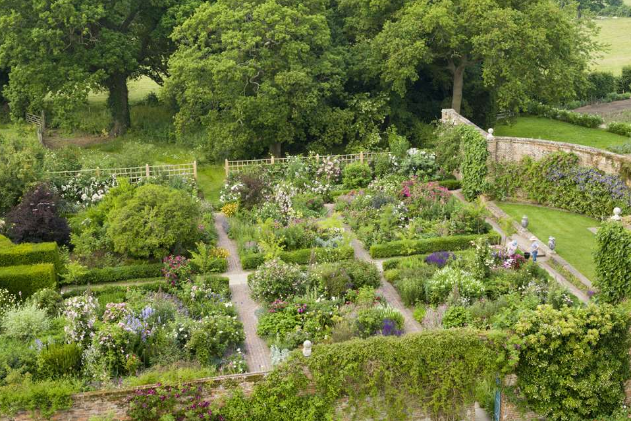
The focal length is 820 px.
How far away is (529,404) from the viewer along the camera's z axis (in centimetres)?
1788

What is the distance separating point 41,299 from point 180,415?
8.26 metres

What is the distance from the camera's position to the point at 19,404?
1582 centimetres

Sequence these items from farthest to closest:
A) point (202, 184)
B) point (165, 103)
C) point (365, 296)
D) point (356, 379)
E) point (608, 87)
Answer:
1. point (608, 87)
2. point (165, 103)
3. point (202, 184)
4. point (365, 296)
5. point (356, 379)

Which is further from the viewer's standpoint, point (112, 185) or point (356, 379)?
point (112, 185)

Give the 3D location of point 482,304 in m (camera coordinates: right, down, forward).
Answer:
(4.50, 2.52, 21.88)

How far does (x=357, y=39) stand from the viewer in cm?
3955

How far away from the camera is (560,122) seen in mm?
46604

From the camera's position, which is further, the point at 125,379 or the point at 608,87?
the point at 608,87

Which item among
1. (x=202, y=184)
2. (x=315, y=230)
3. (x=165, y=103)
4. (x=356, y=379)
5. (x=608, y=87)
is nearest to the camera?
(x=356, y=379)

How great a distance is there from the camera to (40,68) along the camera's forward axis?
123 feet

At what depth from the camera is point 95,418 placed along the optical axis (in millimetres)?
15918

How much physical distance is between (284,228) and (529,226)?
8.74 m

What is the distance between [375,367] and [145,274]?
11.2m

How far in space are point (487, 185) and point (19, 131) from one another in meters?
22.0

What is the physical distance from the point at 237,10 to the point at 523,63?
513 inches

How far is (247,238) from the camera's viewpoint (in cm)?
2799

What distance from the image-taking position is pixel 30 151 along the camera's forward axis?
32.0 metres

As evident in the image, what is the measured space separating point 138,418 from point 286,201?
15.0 m

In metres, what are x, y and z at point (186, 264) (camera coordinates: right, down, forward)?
(-3.96, 1.65, 25.94)

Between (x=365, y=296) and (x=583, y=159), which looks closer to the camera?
(x=365, y=296)

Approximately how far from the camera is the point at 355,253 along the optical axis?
27.7 meters

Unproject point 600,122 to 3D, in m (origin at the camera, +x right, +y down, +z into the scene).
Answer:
(16.29, -5.01, 45.59)
